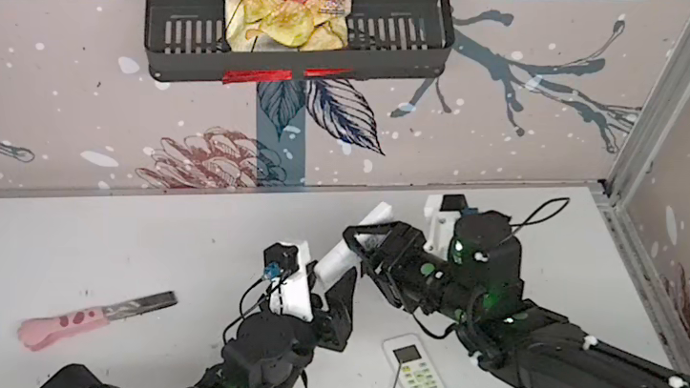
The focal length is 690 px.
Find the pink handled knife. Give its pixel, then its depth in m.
(49, 329), 1.023 m
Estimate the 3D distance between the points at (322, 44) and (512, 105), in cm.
43.0
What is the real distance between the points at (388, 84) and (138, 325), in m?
0.559
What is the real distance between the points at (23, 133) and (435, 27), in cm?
69.0
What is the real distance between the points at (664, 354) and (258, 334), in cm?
70.0
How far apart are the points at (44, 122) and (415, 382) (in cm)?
73.9
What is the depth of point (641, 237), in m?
1.223
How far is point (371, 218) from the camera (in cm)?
86.4
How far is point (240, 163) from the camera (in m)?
1.249
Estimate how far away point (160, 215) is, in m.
1.262
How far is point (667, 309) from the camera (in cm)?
113.1
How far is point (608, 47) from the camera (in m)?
1.069
